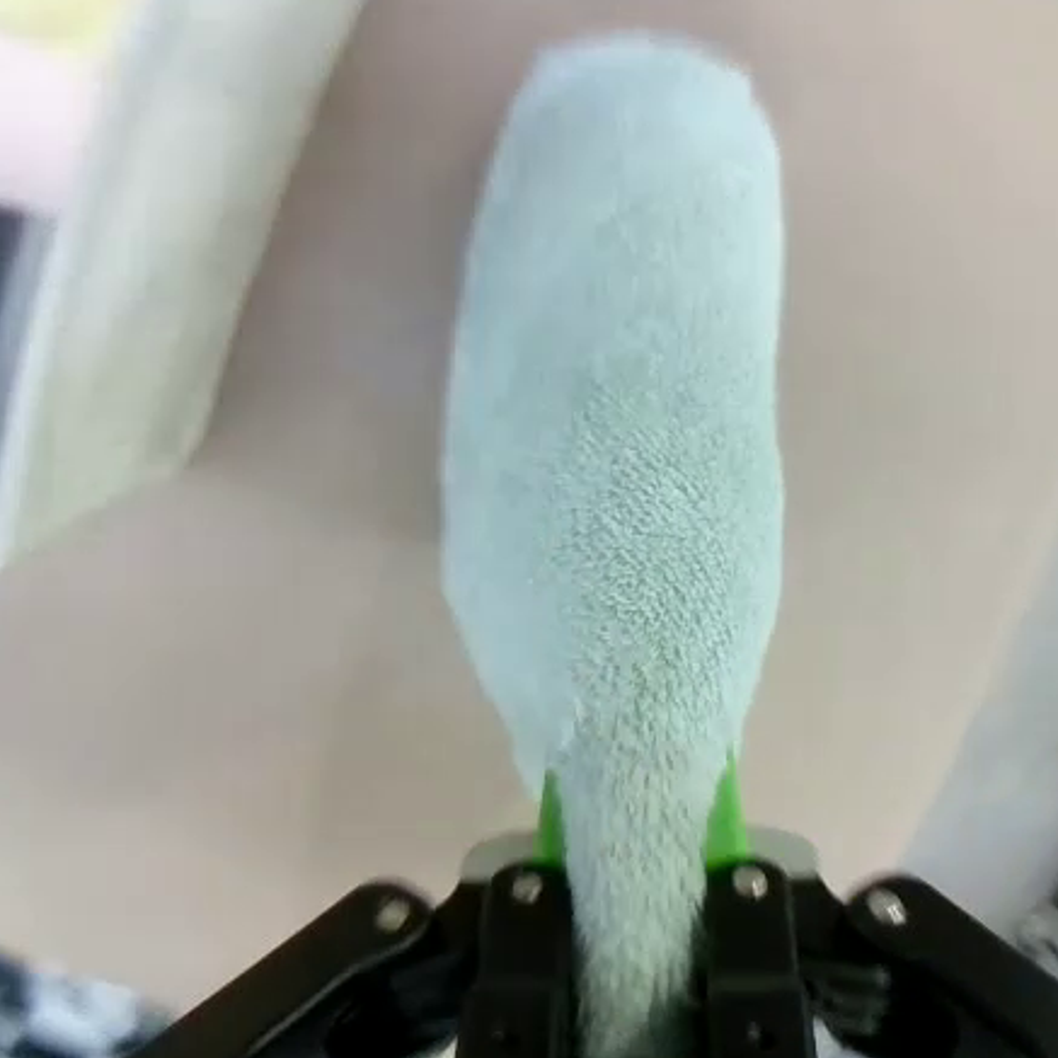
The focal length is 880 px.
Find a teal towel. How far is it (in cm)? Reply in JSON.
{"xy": [613, 483], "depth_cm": 15.0}
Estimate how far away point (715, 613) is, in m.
0.14
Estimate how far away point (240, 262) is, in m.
0.25
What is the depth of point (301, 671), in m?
0.32
